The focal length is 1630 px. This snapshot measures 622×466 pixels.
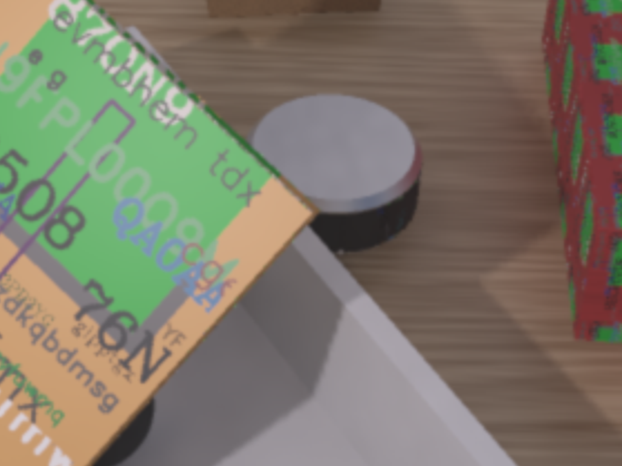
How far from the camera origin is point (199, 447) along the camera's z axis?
681 mm

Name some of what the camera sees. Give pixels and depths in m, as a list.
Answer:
- can (344, 166): 0.764 m

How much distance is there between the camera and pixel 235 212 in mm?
549

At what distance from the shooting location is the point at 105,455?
2.117 ft

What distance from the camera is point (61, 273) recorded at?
562 millimetres

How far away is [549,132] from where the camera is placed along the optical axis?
0.843 metres

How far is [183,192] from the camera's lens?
1.810 feet

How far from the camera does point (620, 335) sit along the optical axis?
0.733 metres
